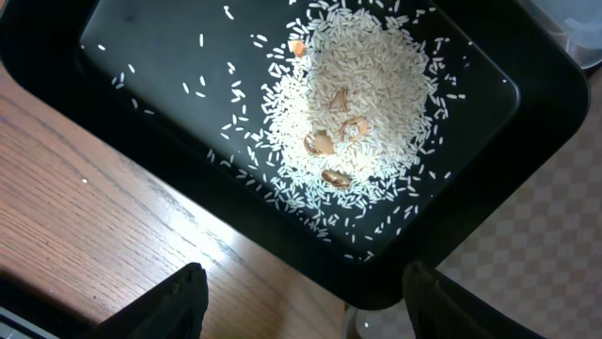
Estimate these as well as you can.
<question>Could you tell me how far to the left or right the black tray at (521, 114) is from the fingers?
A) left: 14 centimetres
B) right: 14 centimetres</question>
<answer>B</answer>
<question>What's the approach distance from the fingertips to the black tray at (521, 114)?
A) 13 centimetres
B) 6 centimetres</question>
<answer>A</answer>
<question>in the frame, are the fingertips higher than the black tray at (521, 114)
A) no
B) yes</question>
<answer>A</answer>
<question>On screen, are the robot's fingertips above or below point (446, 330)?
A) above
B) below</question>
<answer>A</answer>
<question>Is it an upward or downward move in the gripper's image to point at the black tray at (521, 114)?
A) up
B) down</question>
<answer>A</answer>
